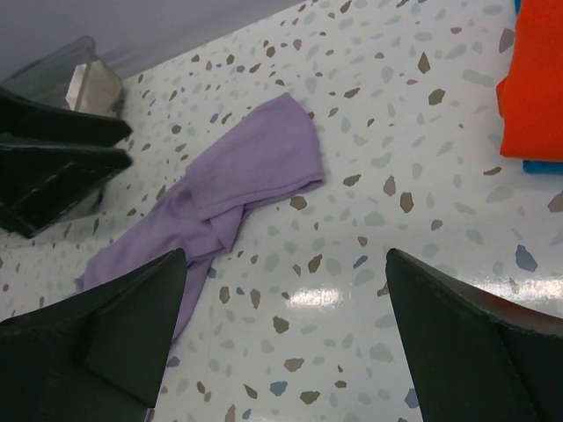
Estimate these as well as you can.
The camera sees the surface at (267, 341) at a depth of 0.340 metres.
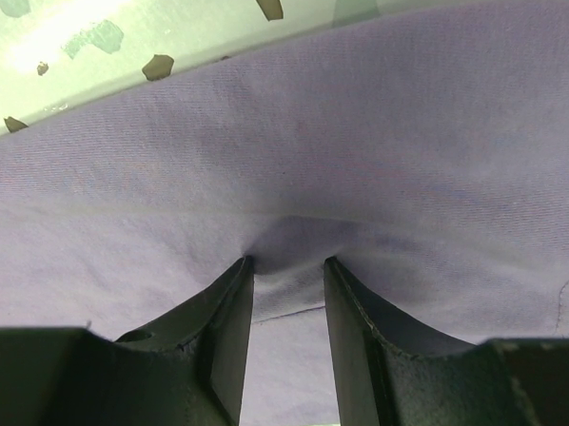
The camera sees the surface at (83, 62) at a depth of 0.108 metres.
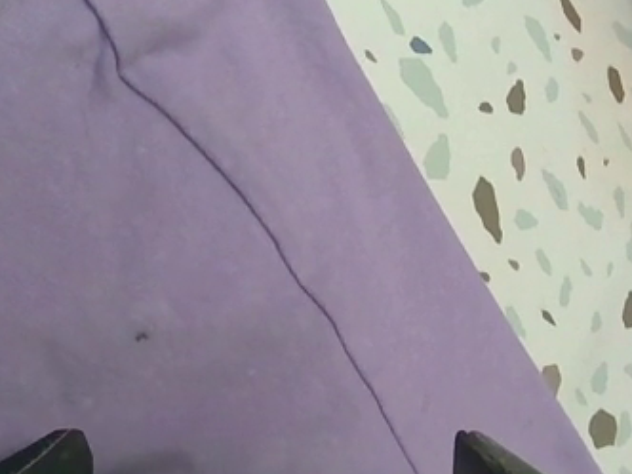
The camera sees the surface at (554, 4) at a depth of 0.353 metres.
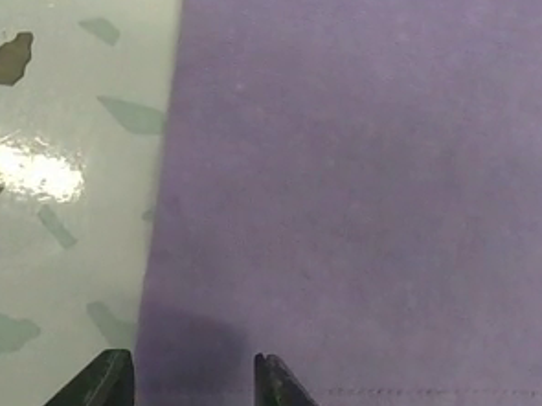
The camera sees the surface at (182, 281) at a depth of 0.161 metres.
